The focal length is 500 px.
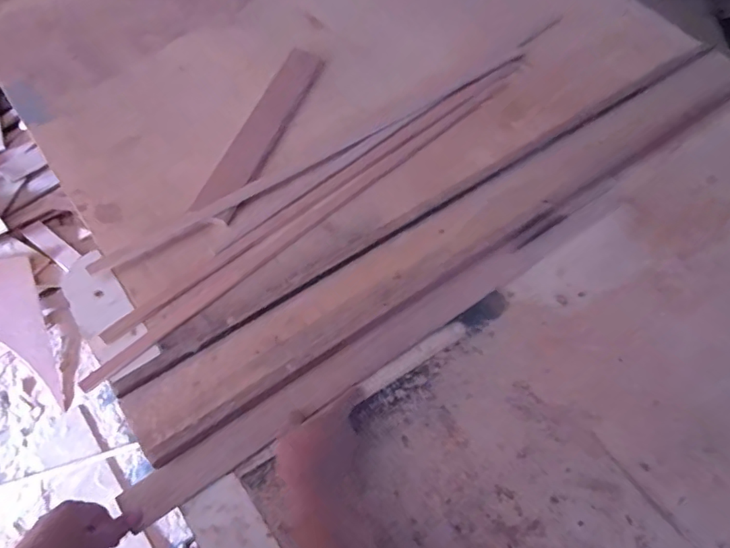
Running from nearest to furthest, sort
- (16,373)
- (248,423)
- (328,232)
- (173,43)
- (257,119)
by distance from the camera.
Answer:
(248,423) < (328,232) < (257,119) < (173,43) < (16,373)

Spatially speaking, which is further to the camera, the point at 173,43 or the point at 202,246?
the point at 173,43

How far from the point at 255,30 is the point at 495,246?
0.629 m

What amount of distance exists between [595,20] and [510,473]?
87.0cm

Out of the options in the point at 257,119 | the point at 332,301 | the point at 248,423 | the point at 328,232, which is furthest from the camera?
the point at 257,119

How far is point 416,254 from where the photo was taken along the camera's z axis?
735mm

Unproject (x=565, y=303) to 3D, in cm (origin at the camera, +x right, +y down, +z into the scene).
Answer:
(29.4, 4.4, 71.5)

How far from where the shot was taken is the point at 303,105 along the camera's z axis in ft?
2.959

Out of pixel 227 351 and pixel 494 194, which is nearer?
pixel 227 351

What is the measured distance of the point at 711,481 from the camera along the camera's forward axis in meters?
0.590

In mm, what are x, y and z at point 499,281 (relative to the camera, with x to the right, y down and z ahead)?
(203, 11, 741)

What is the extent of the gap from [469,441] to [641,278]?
0.347 m

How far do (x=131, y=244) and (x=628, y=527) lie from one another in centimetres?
77.0

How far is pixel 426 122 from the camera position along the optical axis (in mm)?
889

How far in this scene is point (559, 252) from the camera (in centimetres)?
76.0

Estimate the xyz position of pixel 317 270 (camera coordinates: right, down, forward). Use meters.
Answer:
(-0.069, -0.004, 0.738)

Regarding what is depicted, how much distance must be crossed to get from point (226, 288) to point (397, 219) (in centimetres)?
27.8

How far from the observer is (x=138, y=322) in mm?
713

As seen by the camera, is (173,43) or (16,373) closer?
(173,43)

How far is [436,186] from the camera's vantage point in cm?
80.3

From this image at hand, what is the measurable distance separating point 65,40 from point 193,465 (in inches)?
34.63

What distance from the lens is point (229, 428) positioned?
64.2cm

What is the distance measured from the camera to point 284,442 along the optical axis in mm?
638
